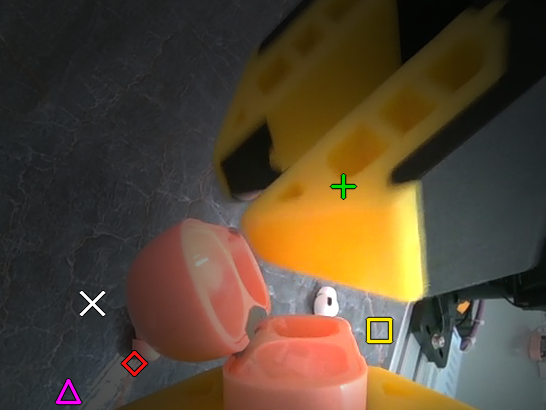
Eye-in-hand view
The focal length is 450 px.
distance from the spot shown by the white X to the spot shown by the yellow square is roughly 233 mm
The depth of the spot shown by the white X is 173 mm.
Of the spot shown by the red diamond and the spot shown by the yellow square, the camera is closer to the spot shown by the red diamond.
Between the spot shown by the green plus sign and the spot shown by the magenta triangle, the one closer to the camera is the spot shown by the green plus sign.
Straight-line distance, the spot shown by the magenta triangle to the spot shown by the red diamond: 27 mm.
